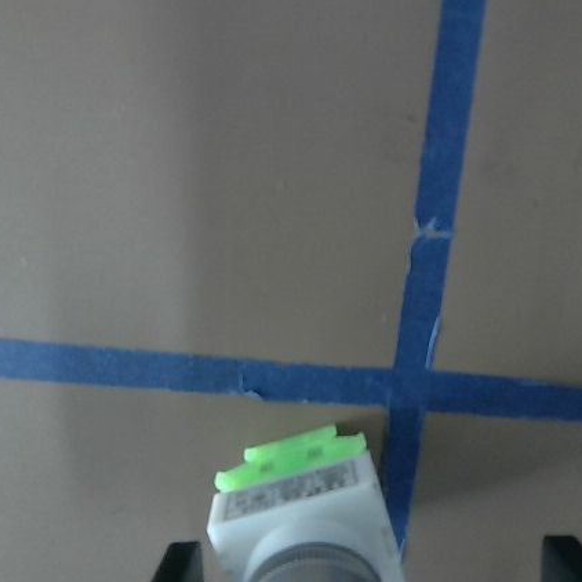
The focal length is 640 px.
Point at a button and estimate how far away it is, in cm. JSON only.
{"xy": [305, 539], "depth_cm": 12.1}
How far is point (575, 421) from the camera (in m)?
0.166
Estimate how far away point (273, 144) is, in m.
0.145
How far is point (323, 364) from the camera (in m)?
0.158
